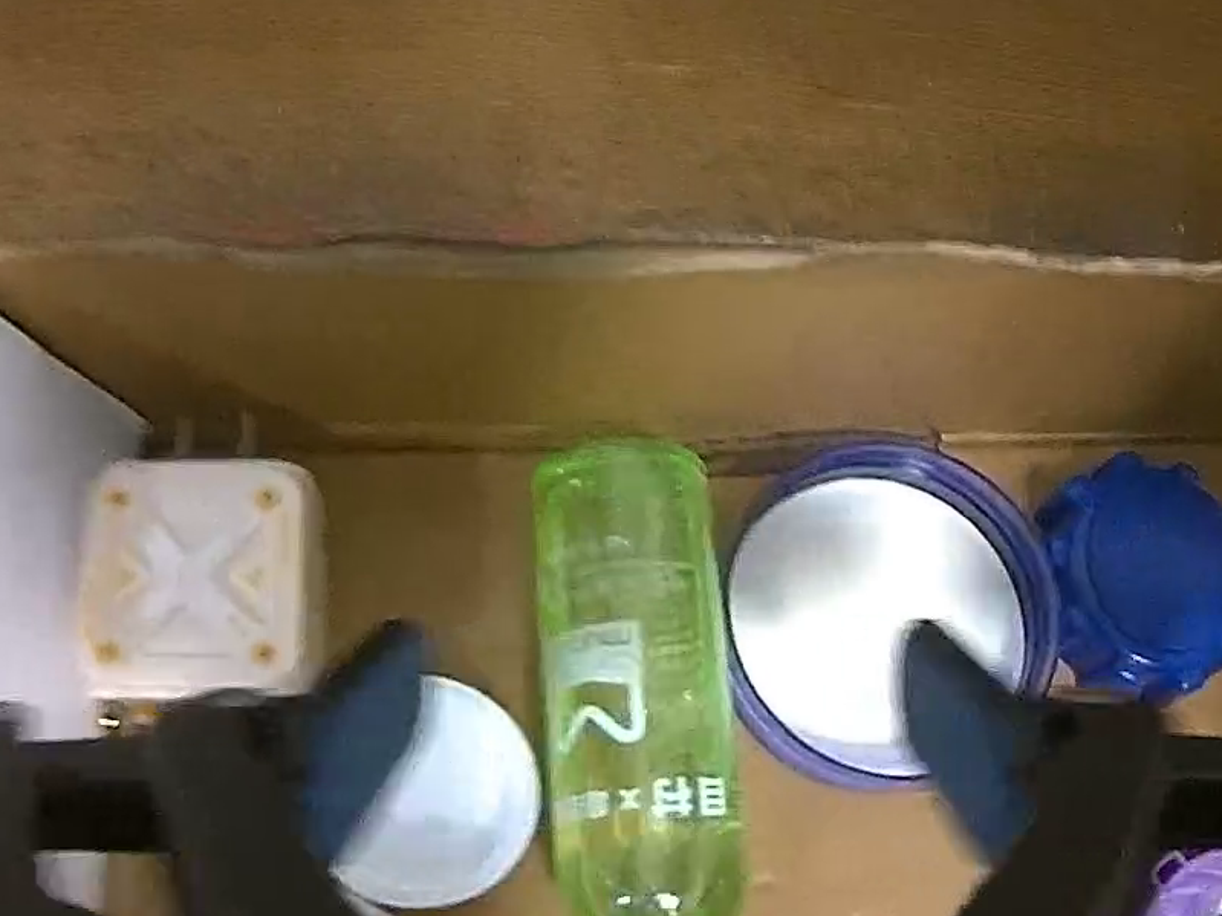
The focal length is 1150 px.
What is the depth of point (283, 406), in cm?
21.1
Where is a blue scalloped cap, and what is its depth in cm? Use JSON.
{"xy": [1138, 598], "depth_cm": 21.4}
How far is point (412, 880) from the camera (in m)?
0.174
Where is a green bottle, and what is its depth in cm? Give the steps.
Location: (637, 690)
Edges: (541, 705), (725, 691)
Span in pixels = √((725 - 541)² + (705 - 691)²) = 185 px
Actual span ≈ 3.1 cm
Depth = focal length × actual span / span in pixels = 1150 × 3.1 / 185 = 19.3 cm
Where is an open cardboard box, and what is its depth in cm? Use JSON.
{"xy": [672, 292], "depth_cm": 18.8}
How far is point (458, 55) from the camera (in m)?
0.287
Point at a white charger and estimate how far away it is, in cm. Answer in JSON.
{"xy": [205, 583], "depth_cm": 17.6}
